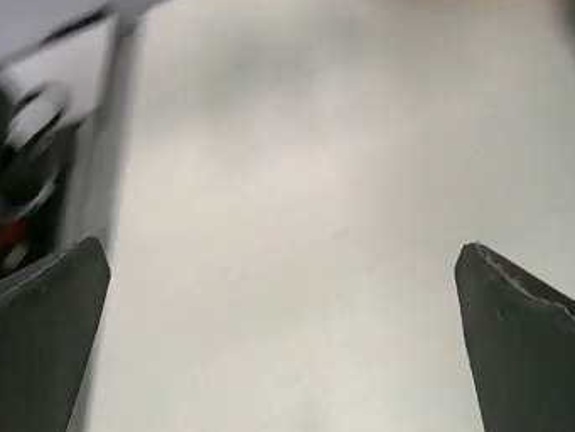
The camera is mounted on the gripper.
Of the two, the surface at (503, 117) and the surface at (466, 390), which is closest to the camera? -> The surface at (466, 390), it seems.
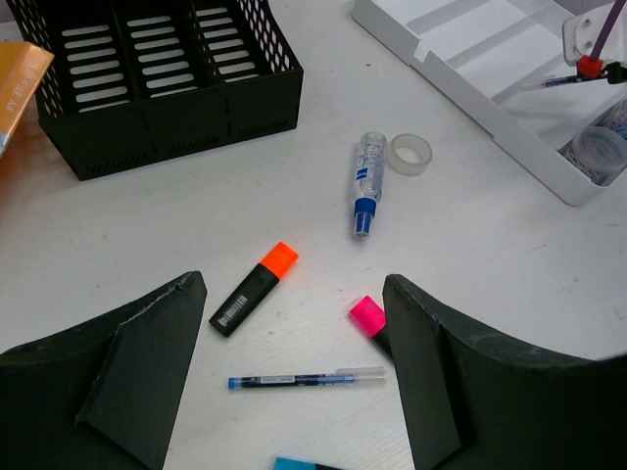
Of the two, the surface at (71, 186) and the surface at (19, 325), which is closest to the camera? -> The surface at (19, 325), it seems.
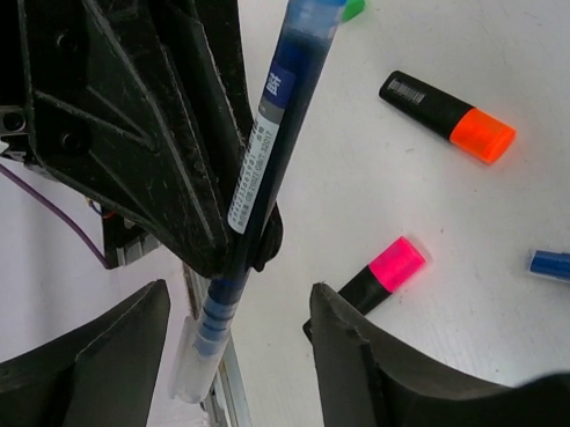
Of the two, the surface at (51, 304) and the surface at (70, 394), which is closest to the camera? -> The surface at (70, 394), it seems.
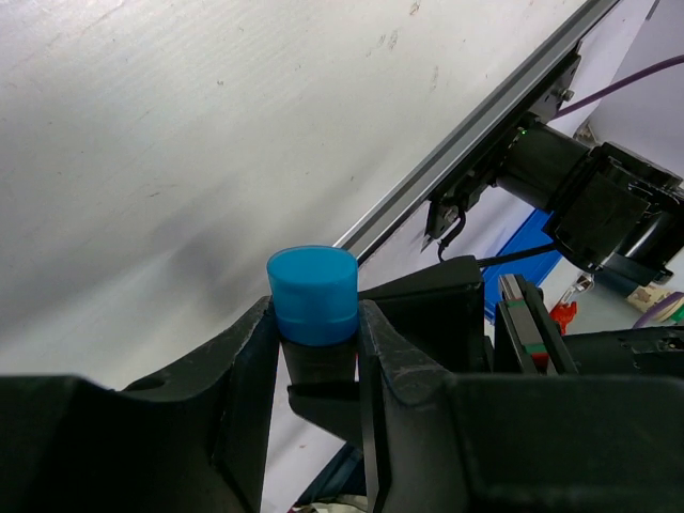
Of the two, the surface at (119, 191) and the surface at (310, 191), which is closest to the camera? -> The surface at (119, 191), it seems.
